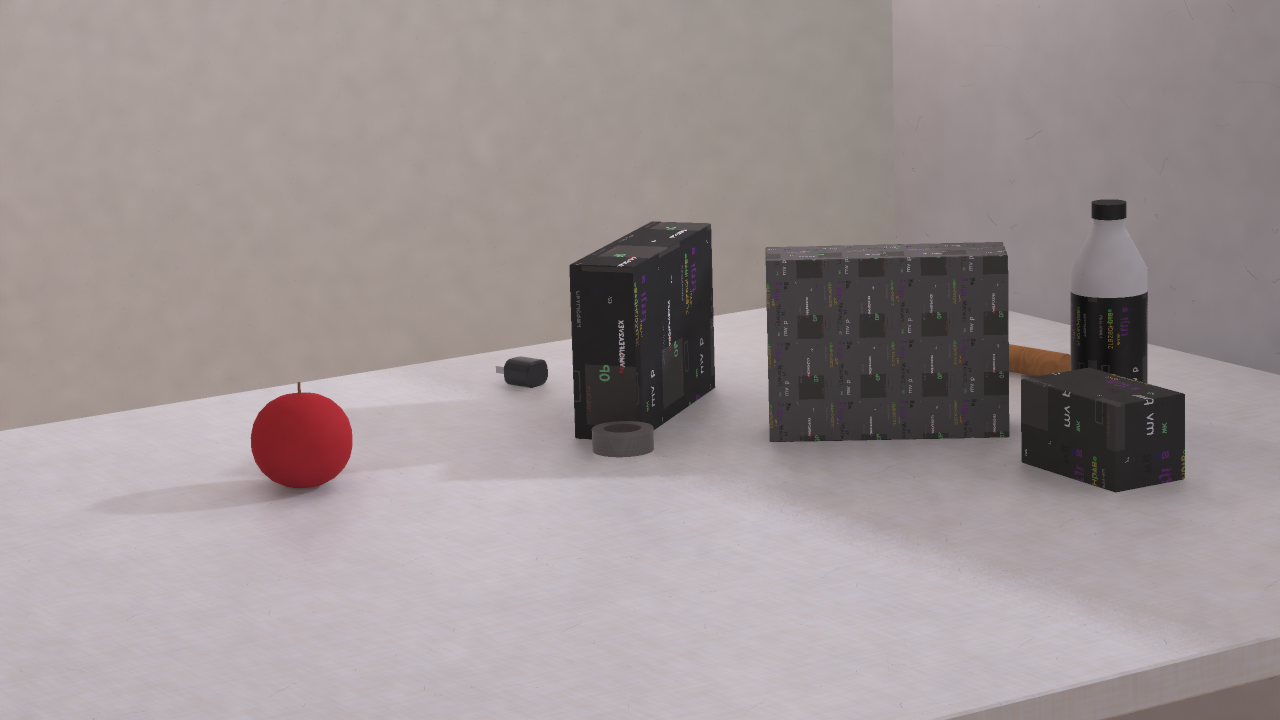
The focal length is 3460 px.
Prompt: Which is nearer to the camera, would you say: the box near 643,326 or the spot at 1210,570? Reply in plain English.
Response: Of the box near 643,326 and the spot at 1210,570, the camera is closer to the spot at 1210,570.

Prompt: How far off is the bottle near 1109,298 from whoever took this picture? Reply in plain English.
Response: The bottle near 1109,298 sits 294 cm from the camera.

Prompt: Which is nearer to the camera, would you say: the charger near 524,371 or the spot at 201,19? Reply in plain English.
Response: Of the charger near 524,371 and the spot at 201,19, the camera is closer to the charger near 524,371.

Prompt: Find the distance between the charger near 524,371 and the box near 643,326. Reply in plain English.
Response: The vector from the charger near 524,371 to the box near 643,326 has a length of 24 cm.

Prompt: Say the depth of the spot at 367,410. Reply in plain English.
Response: The spot at 367,410 appears at a camera distance of 312 cm.

